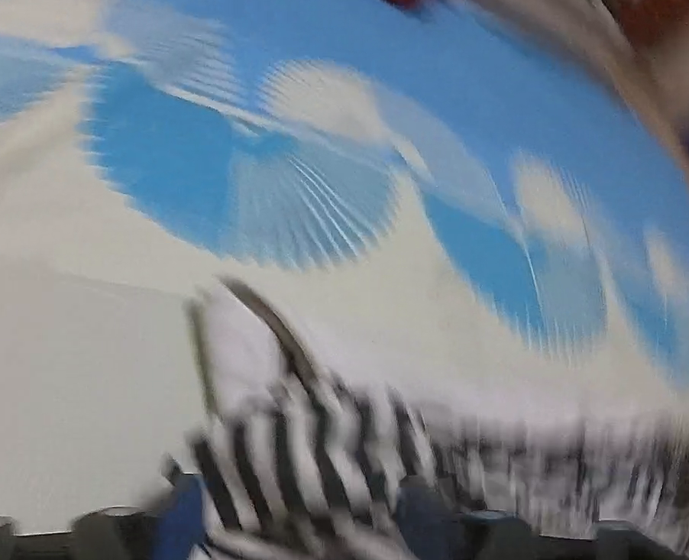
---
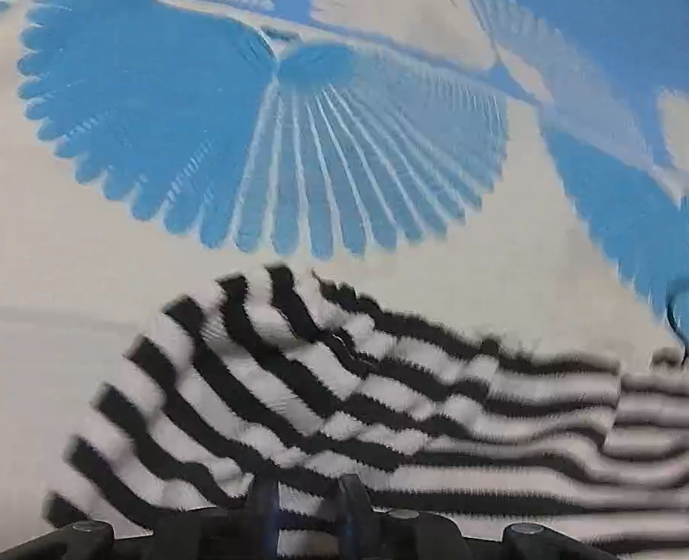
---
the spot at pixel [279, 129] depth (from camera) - 227 millimeters
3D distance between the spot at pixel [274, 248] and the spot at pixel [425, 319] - 60 millimeters
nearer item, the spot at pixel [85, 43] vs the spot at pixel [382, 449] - the spot at pixel [382, 449]
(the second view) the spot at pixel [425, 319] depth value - 205 millimeters
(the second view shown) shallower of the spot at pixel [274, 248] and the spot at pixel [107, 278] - the spot at pixel [107, 278]
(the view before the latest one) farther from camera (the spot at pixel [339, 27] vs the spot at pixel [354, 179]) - the spot at pixel [339, 27]
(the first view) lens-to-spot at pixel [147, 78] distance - 363 millimeters
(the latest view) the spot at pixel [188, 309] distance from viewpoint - 174 millimeters
